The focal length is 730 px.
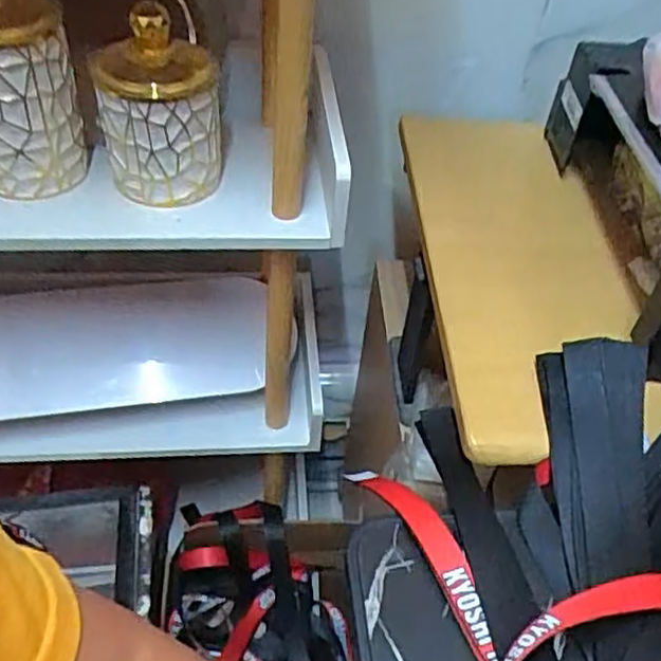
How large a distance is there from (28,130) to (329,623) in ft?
2.386

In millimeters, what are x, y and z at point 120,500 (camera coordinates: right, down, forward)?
(-275, 223, 949)

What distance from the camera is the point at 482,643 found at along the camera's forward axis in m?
0.433

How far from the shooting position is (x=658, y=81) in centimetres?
57.2

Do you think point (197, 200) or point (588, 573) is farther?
point (197, 200)

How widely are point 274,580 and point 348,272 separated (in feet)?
1.527

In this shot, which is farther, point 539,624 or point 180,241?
point 180,241

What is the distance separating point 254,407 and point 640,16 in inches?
28.54

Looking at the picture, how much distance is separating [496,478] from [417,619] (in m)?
0.229

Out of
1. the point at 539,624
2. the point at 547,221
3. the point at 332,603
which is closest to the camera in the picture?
the point at 539,624

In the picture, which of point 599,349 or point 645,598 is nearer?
point 645,598

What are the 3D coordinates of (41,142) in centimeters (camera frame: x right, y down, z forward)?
(-25.9, -16.9, 66.8)

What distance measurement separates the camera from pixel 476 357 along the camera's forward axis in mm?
575

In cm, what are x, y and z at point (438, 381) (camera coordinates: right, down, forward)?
(11.1, 5.3, 74.4)

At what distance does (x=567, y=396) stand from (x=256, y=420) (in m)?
0.459

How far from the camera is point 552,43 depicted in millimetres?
977

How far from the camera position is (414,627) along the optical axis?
0.444 m

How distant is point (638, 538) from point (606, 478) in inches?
1.70

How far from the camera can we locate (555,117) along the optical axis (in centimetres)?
77.0

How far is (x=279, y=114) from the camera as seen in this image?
0.791 metres

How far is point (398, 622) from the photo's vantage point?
0.446 m

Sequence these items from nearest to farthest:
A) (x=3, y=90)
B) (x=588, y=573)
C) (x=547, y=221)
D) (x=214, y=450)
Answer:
(x=588, y=573)
(x=3, y=90)
(x=547, y=221)
(x=214, y=450)

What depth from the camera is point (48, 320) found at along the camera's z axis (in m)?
0.923
